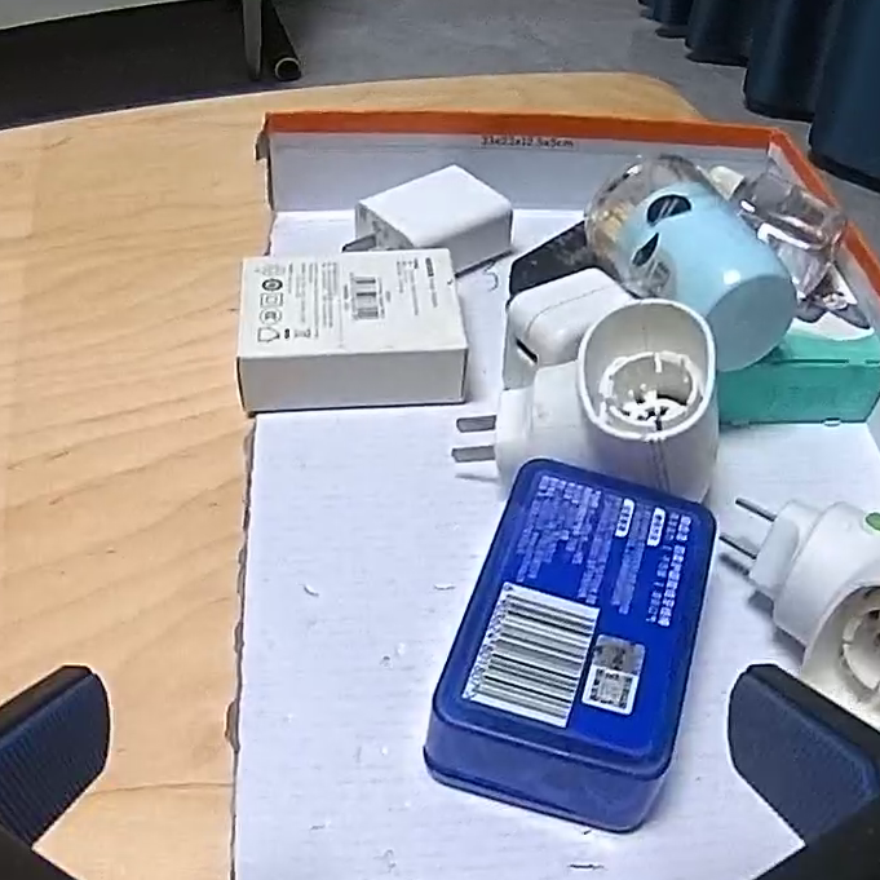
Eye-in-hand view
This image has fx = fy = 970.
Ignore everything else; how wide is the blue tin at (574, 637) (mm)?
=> Roughly 56 millimeters
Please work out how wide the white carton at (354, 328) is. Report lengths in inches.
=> Roughly 2.9 inches
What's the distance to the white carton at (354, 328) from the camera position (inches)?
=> Roughly 12.2 inches
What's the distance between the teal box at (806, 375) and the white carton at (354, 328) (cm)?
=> Roughly 15.3 centimeters
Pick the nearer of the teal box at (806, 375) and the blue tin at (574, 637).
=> The blue tin
